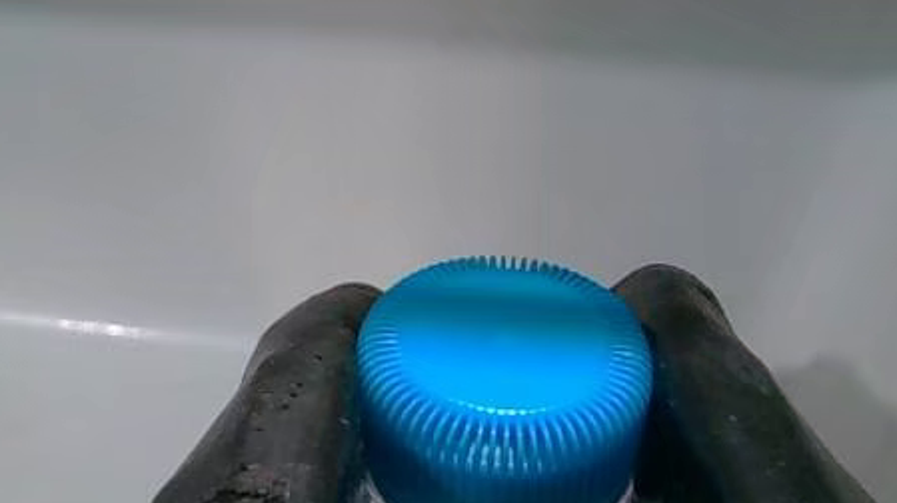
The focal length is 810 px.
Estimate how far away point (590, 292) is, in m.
0.085
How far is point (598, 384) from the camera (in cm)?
7.3
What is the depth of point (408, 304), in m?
0.084
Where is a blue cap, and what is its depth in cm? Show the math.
Pixel: (504, 396)
Edge pixels: (360, 406), (648, 406)
Apparent size = 648 - 360 = 288 px
Physical size ≈ 2.6 cm
Distance = focal length · physical size / apparent size = 810 · 2.6 / 288 = 7.3 cm
